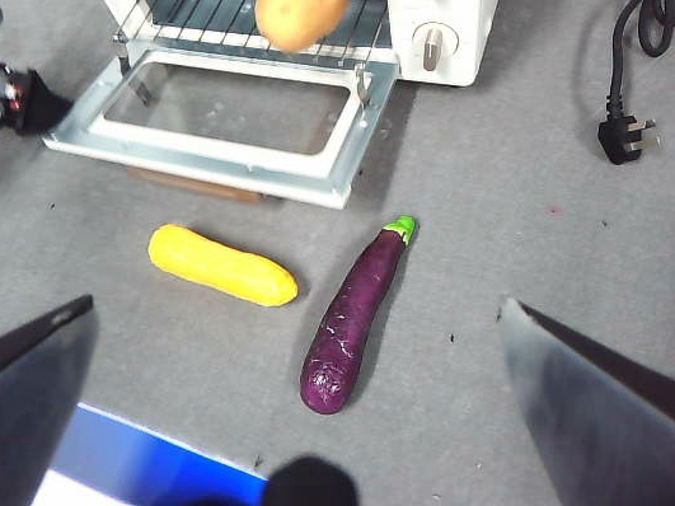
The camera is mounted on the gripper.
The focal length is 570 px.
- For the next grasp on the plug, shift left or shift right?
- Right.
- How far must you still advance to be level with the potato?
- About 13.8 inches.
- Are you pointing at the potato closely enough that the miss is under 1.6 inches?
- No.
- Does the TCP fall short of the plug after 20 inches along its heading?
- No.
